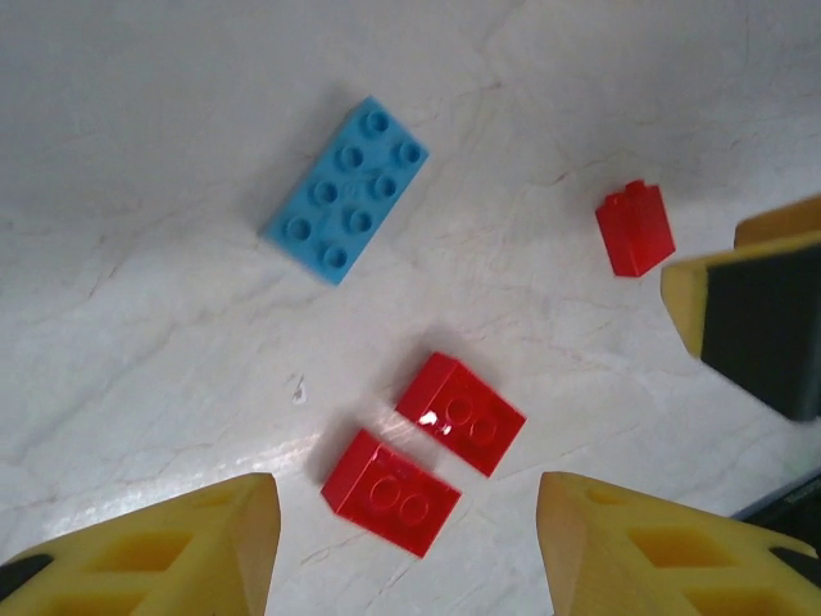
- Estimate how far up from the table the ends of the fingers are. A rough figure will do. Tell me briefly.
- The tips are 0.12 m up.
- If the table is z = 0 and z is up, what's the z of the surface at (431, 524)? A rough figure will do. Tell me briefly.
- It's 0.02 m up.
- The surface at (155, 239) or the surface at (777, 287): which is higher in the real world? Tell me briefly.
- It's the surface at (777, 287).
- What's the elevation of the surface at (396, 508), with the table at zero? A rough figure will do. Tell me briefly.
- Its height is 0.02 m.
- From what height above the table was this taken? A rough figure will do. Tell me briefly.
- The camera is at 0.19 m.
